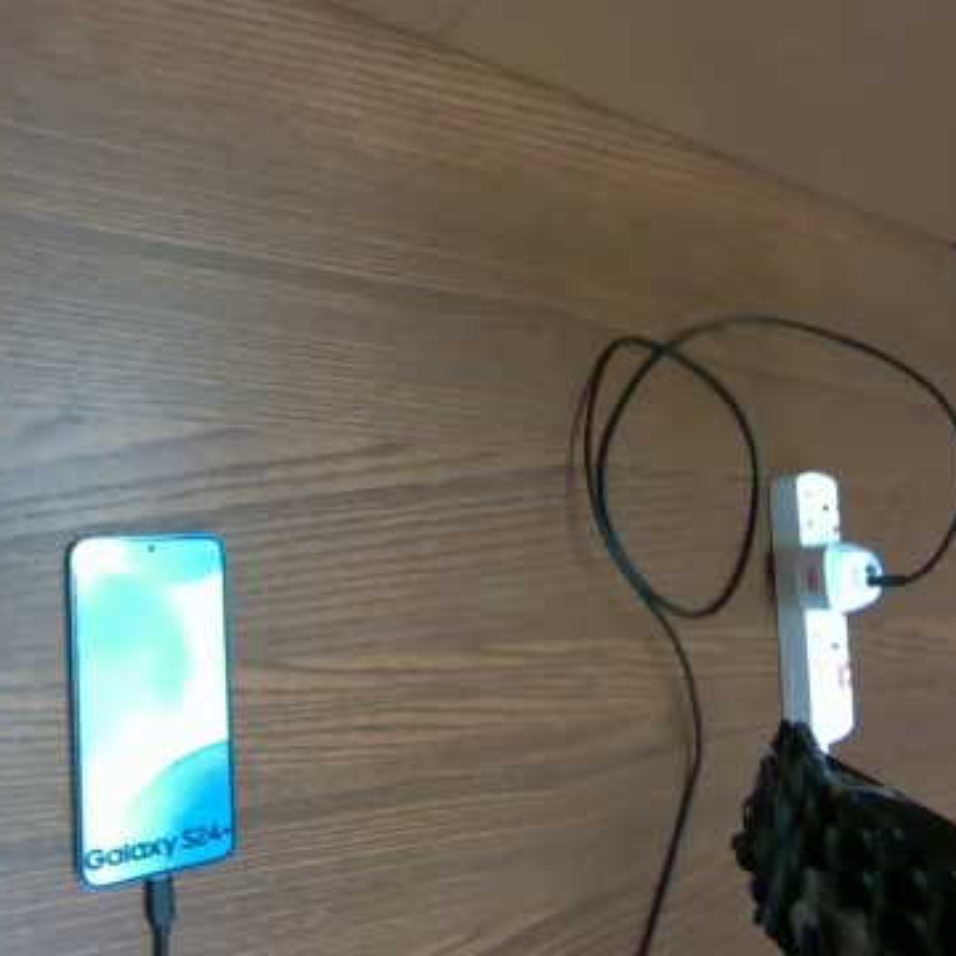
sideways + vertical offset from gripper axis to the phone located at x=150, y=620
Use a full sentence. The in-plane displacement from the gripper axis to the phone located at x=150, y=620 amounts to 10 cm to the left and 17 cm down.
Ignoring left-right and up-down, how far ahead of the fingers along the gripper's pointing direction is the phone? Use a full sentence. Only counting the approach direction, the phone is forward of the fingertip plane by 27 cm.
